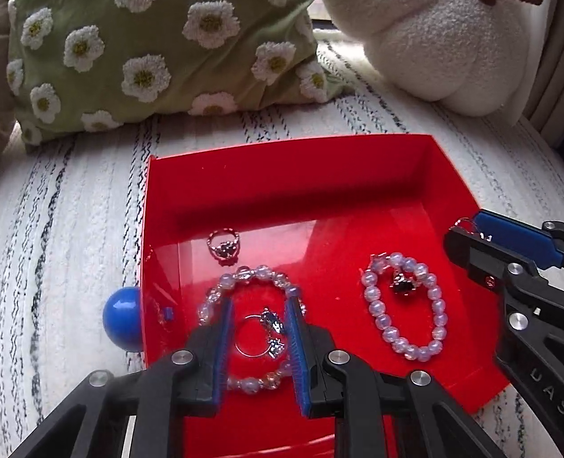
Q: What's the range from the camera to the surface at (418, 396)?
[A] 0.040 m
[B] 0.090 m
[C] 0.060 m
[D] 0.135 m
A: C
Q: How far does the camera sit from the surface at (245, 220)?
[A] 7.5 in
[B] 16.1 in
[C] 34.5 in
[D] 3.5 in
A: A
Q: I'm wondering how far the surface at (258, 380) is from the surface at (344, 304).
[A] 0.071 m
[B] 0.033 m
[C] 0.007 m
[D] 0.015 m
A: A
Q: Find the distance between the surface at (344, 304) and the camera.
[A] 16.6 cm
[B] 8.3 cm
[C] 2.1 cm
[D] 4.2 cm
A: A
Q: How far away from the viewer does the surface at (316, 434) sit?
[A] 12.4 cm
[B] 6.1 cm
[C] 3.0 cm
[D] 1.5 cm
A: A
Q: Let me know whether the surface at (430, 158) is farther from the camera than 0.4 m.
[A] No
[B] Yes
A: A
